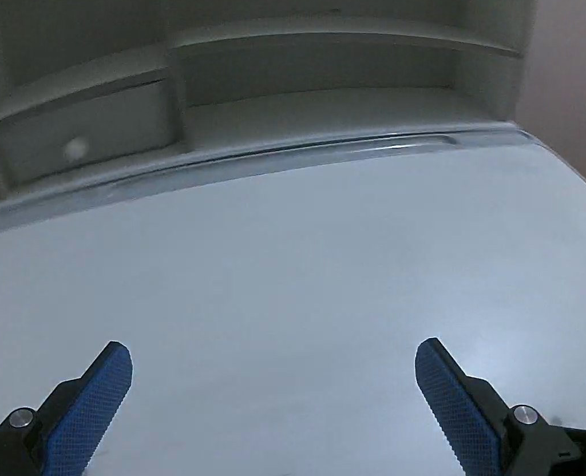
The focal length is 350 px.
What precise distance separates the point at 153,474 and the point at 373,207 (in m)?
0.27

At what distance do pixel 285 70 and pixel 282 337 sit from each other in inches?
16.59

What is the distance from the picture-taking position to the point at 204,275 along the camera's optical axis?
0.837ft

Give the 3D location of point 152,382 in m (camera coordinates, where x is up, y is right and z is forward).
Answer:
(-0.091, -0.087, 0.195)

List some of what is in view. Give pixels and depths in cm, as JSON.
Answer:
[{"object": "small drawer", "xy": [79, 131], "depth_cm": 34.2}]

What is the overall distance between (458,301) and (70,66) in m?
0.56

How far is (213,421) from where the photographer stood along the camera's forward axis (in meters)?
0.18

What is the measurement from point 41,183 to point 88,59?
19.9cm

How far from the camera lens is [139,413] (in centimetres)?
18.0

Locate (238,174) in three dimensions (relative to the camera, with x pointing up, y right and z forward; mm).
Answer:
(63, -53, 345)

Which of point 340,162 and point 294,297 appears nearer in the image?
point 294,297

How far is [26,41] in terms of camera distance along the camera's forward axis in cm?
34.1

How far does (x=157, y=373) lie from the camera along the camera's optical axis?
199 millimetres

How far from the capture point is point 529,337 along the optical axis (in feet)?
0.70

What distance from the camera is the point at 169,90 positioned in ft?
1.11

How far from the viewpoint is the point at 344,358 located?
211mm

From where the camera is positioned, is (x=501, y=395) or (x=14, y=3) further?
(x=14, y=3)

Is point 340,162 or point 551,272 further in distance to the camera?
point 340,162
